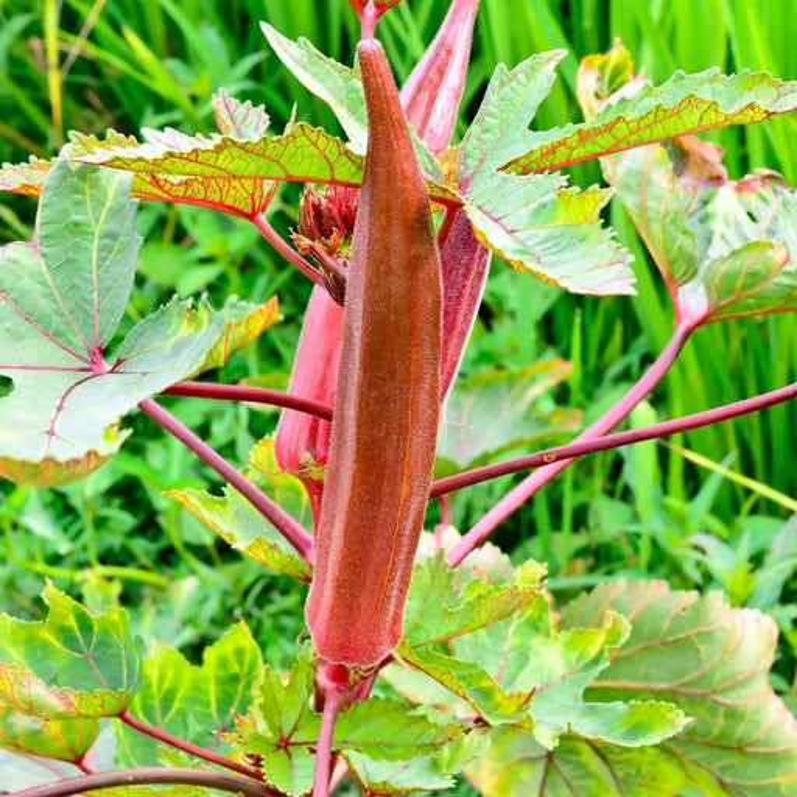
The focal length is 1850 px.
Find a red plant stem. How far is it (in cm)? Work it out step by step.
Position in the image: (562, 464)
Opposite edges: (450, 564), (693, 327)
Apparent size = √((693 − 450)² + (564 − 327)²) = 339 px
Actual size ≈ 11.0 cm
Distance from the camera = focal length × actual size / apparent size = 1850 × 11.0 / 339 = 60.0 cm
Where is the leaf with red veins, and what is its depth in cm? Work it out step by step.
Position in the image: (223, 164)
Opposite edges: (70, 154), (360, 167)
Apparent size = √((360 − 70)² + (167 − 154)²) = 290 px
Actual size ≈ 7.0 cm
Distance from the camera = focal length × actual size / apparent size = 1850 × 7.0 / 290 = 44.7 cm
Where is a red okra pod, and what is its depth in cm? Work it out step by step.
Position in the image: (382, 394)
Opposite edges: (363, 665), (382, 49)
Apparent size = √((382 − 363)² + (665 − 49)²) = 616 px
Actual size ≈ 16.1 cm
Distance from the camera = focal length × actual size / apparent size = 1850 × 16.1 / 616 = 48.4 cm
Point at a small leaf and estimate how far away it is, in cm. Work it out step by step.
Position in the image: (533, 201)
Opposite edges: (486, 92), (582, 291)
Apparent size = √((582 − 486)² + (291 − 92)²) = 221 px
Actual size ≈ 5.5 cm
Distance from the camera = focal length × actual size / apparent size = 1850 × 5.5 / 221 = 46.0 cm
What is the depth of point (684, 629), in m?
0.717
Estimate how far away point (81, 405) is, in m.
0.452
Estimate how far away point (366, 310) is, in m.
0.466
